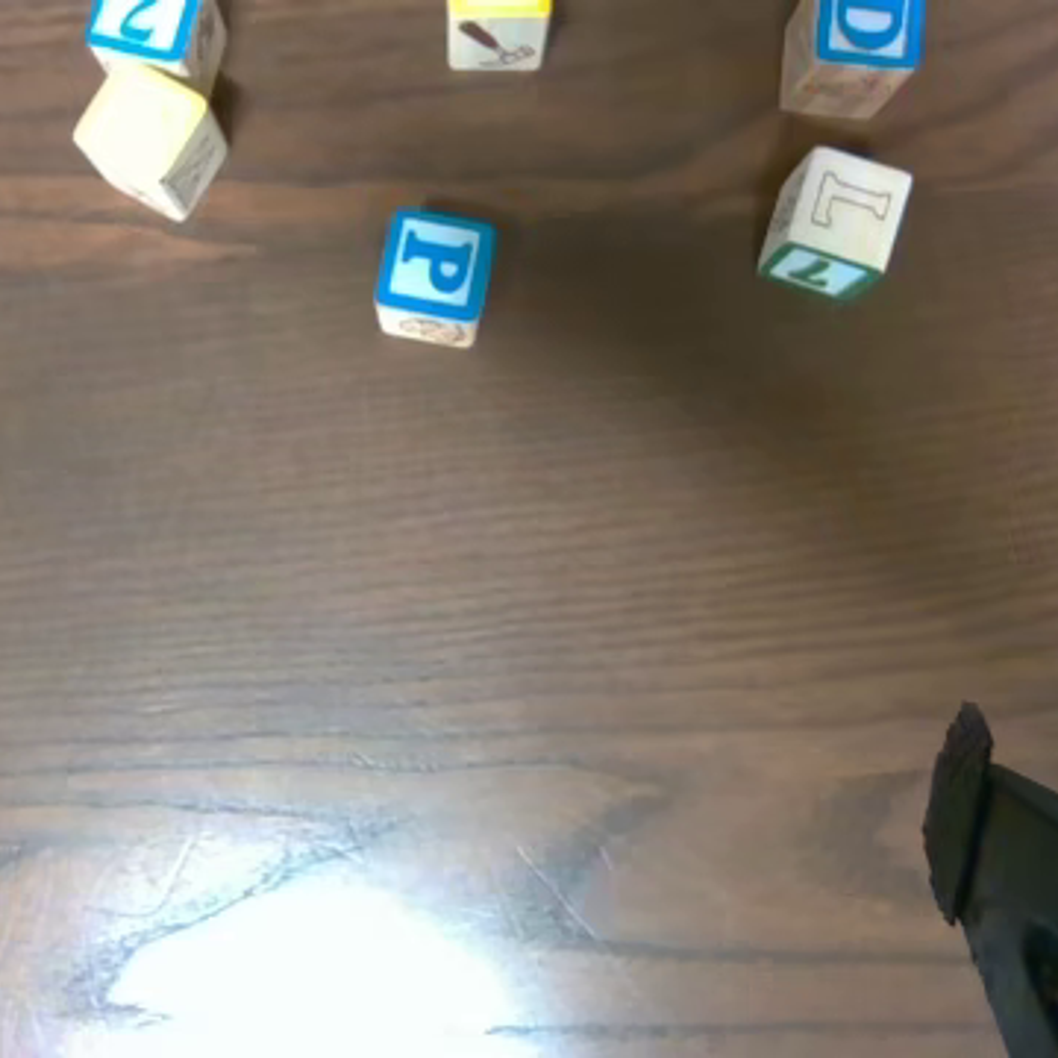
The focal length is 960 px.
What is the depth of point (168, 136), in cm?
27.7
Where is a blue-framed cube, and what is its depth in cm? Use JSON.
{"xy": [439, 248], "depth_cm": 27.4}
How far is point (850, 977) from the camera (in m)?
0.289
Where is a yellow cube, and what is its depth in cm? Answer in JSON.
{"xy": [145, 133], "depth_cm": 27.7}
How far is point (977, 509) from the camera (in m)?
0.300
